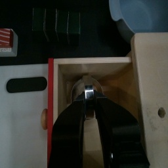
1. please estimate depth for the dark sushi roll seen at (58,23)
I need it in meters. Just the number.
0.193
2. please estimate depth for pixel (166,98)
I need it in meters. Just the number.
0.113
3. please estimate depth for pixel (147,45)
I need it in meters. Just the number.
0.121
4. please estimate depth for pixel (36,86)
I need it in meters. Just the number.
0.208
5. please estimate depth for pixel (142,130)
I need it in meters. Just the number.
0.110
